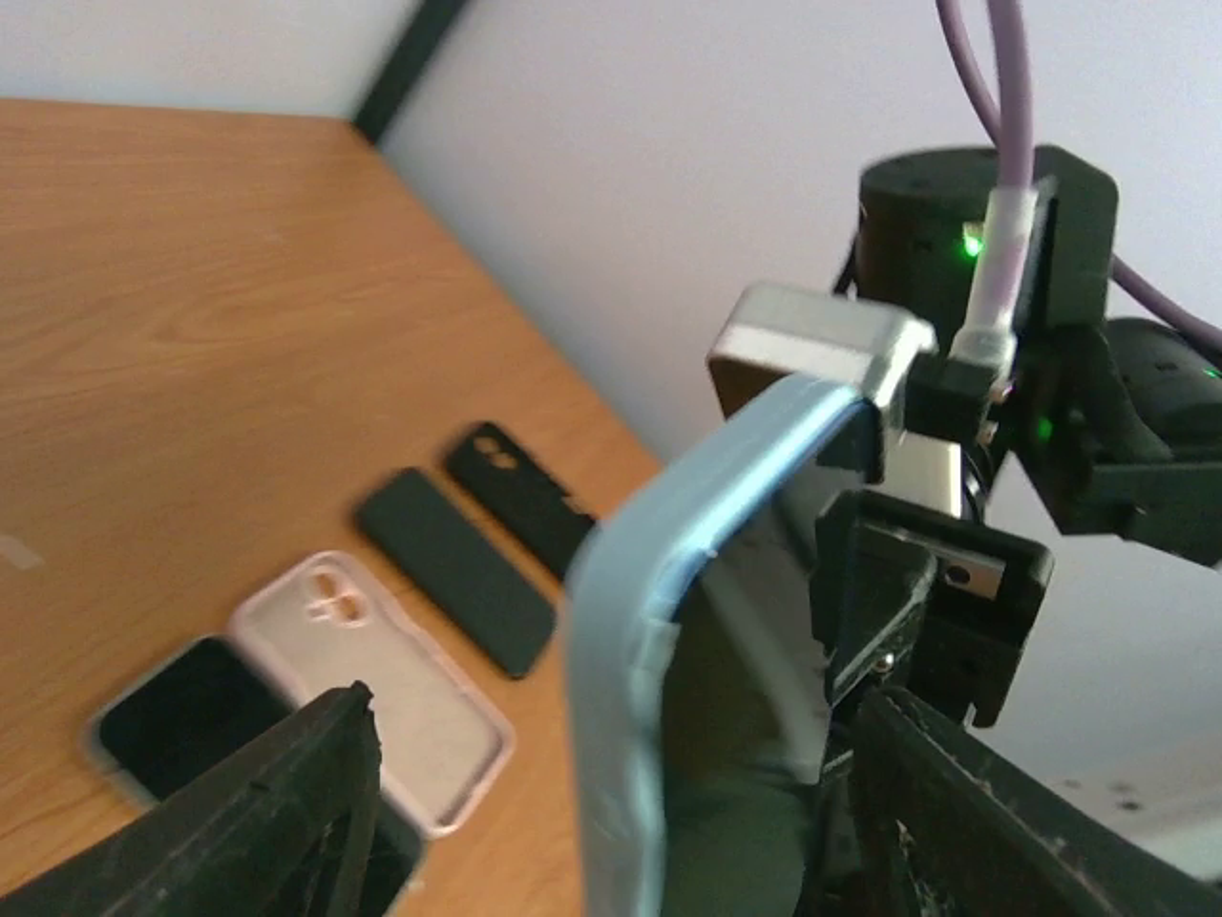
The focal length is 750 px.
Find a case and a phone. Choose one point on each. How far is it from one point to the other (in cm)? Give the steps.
Case: at (325, 629), depth ≈ 39.2 cm
Phone: at (197, 707), depth ≈ 32.1 cm
Offset in the image plane ≈ 3.5 cm
Depth offset = 39.2 − 32.1 = 7.1 cm
Distance = √(offset in the image plane² + depth offset²) = √(3.5² + 7.1²) = 7.9 cm
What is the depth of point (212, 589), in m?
0.366
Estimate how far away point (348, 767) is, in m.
0.086
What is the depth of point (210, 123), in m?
0.591
